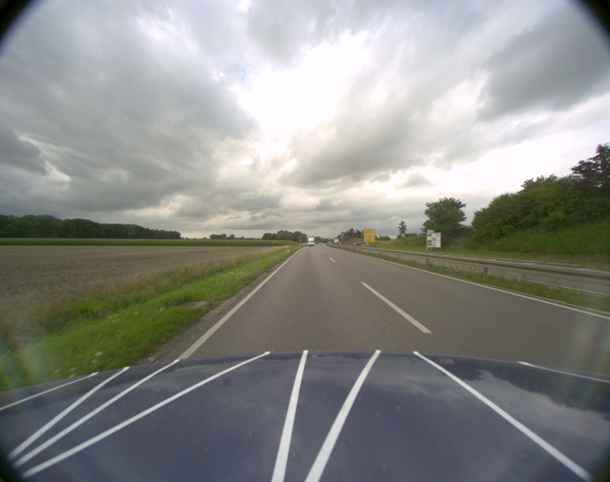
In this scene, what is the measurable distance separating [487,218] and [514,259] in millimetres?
9489

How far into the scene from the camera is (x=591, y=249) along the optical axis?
735 inches

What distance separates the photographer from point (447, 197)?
39.6 metres

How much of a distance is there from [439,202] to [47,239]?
10022 cm

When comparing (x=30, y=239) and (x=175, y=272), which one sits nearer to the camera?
(x=175, y=272)

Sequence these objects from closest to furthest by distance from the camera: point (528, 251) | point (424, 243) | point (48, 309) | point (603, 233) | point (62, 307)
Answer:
point (48, 309)
point (62, 307)
point (603, 233)
point (528, 251)
point (424, 243)

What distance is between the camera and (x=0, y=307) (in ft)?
15.1

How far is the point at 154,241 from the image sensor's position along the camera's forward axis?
6258cm

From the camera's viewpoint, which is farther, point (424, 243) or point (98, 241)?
point (98, 241)

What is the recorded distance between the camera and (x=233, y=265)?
15334mm

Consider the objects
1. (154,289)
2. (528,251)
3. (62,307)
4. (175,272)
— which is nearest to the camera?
(62,307)

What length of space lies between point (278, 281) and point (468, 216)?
1763 inches

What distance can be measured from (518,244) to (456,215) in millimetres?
12183

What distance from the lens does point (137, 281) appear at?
7887 mm

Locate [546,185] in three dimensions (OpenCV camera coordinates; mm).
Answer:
(34526, -8363, 30764)

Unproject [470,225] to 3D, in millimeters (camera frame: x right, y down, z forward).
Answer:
(27685, -2980, 36068)

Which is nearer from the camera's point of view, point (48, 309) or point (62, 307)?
point (48, 309)

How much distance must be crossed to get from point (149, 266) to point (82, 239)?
251 ft

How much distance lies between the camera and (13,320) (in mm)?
4454

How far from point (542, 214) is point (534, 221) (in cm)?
107

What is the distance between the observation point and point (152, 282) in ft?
27.0

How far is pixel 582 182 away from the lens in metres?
21.6

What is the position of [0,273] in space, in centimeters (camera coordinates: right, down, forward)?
(-1476, 147, 1035)
